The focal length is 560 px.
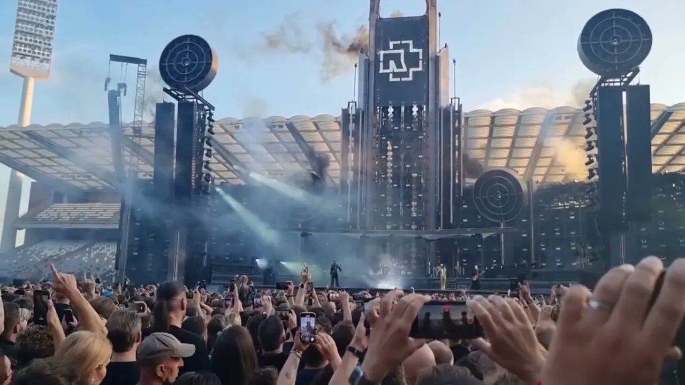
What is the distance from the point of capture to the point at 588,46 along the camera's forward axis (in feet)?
76.5

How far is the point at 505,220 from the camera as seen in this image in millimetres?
33375

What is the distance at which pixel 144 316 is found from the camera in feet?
17.9

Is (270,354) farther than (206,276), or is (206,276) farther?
(206,276)

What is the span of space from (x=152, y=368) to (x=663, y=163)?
53815 mm

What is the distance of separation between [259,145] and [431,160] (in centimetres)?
1637

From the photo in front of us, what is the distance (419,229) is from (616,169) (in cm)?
1483

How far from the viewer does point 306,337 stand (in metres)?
3.16

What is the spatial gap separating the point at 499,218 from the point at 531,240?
3.12m

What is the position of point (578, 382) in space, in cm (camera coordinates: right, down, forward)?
(41, 33, 98)

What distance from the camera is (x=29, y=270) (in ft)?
153

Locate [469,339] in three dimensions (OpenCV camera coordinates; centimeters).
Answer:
(40, 46, 177)

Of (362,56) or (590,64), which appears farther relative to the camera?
(362,56)

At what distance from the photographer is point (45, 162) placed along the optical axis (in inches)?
2047

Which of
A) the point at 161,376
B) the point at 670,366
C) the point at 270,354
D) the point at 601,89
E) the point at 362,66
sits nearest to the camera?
the point at 670,366

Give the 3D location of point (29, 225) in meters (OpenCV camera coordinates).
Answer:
(-29.45, 3.15, 53.12)

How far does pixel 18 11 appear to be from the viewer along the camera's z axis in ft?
175

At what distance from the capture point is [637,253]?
1233 inches

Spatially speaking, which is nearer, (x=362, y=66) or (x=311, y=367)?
(x=311, y=367)

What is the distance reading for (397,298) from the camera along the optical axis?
6.98 ft

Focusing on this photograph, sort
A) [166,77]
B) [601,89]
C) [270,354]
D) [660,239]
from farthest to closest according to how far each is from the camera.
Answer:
[660,239] > [166,77] > [601,89] > [270,354]

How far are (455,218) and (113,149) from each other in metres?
20.2

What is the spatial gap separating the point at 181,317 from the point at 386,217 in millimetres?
30977
